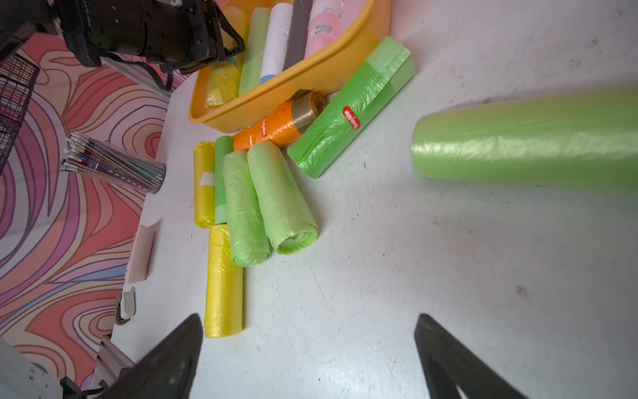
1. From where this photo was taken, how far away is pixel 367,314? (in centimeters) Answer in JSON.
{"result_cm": 20.6}
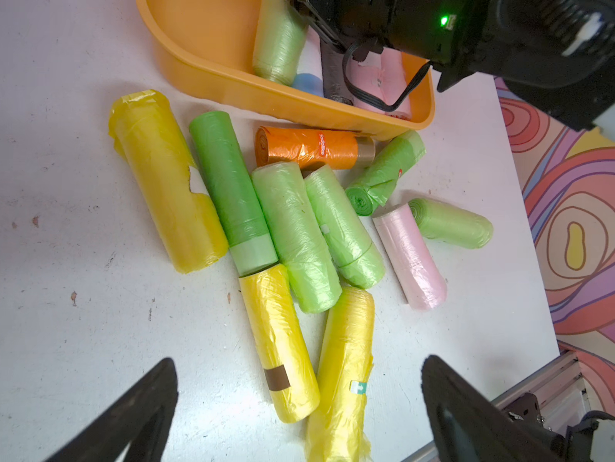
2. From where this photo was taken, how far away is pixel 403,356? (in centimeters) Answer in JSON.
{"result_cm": 35.1}
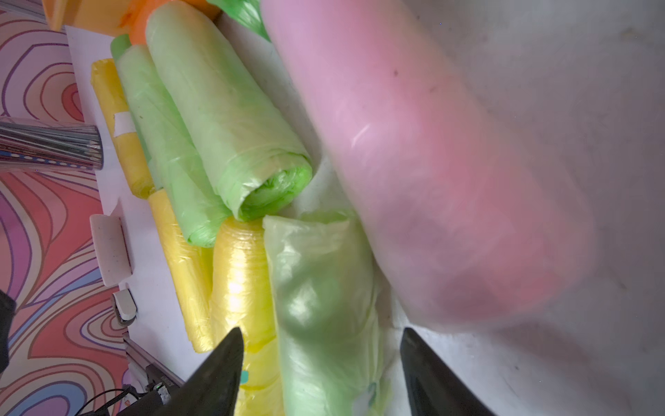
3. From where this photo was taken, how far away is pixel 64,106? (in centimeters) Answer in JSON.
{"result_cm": 54.8}
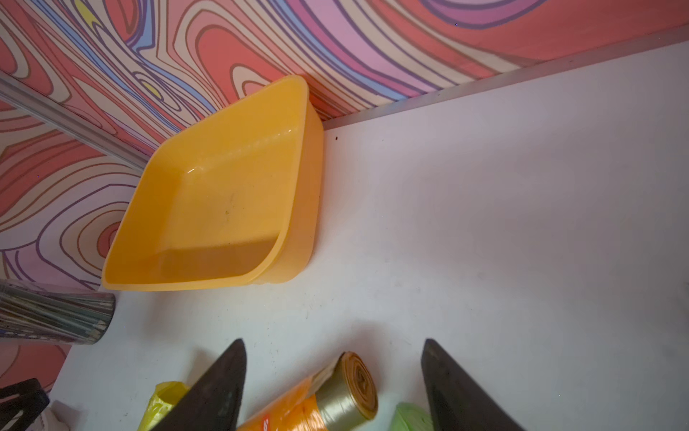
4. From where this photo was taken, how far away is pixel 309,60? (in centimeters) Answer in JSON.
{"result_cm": 31.6}
